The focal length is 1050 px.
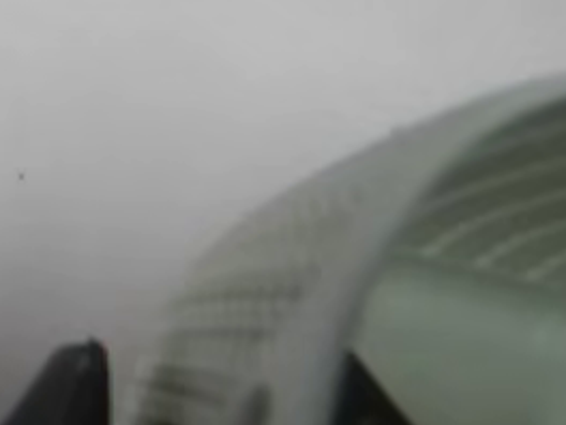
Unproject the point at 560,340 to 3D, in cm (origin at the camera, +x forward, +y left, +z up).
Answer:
(20.9, -5.3, -2.4)

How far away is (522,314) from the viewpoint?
0.21 metres

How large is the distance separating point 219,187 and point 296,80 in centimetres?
3.3

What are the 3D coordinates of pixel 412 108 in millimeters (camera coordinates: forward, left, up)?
(263, -32, 26)

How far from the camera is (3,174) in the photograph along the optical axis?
0.773ft

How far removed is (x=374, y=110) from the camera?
0.858 ft

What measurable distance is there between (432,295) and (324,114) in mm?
72

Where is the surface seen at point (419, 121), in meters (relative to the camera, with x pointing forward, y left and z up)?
(0.262, -0.033, 0.023)

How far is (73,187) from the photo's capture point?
0.788 feet

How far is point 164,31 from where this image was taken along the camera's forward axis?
249mm

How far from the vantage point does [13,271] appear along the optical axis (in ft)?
0.77

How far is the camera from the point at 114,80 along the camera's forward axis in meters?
0.24

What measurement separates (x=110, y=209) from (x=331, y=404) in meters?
0.14

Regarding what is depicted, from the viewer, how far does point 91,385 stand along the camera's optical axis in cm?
10.7

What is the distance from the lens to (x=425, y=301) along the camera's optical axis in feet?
0.66

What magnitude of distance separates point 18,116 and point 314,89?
7.2 centimetres
